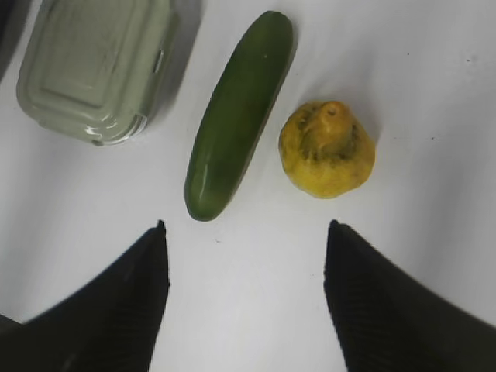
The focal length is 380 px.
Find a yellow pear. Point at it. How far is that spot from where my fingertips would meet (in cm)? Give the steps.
Where the fingertips would meet: at (246, 251), depth ≈ 12.1 cm
Yellow pear: at (326, 147), depth ≈ 24.4 cm
Ahead = object depth - fingertip depth = 24.4 - 12.1 = 12.3 cm
Right of the fingertips ≈ 5.0 cm
Down from the fingertips ≈ -4.1 cm
Total distance = √(ahead² + right² + down²) = √(12.3² + 5.0² + (-4.1)²) = 13.9 cm
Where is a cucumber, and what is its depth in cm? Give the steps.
Pixel: (249, 85)
Opposite edges: (208, 103), (262, 126)
Size in the image = √((262 - 208)² + (126 - 103)²) = 59 px
Actual size ≈ 4.6 cm
Depth = focal length × actual size / size in the image = 380 × 4.6 / 59 = 29.6 cm
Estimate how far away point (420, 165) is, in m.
0.303
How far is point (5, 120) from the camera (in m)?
0.362
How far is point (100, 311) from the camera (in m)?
0.074
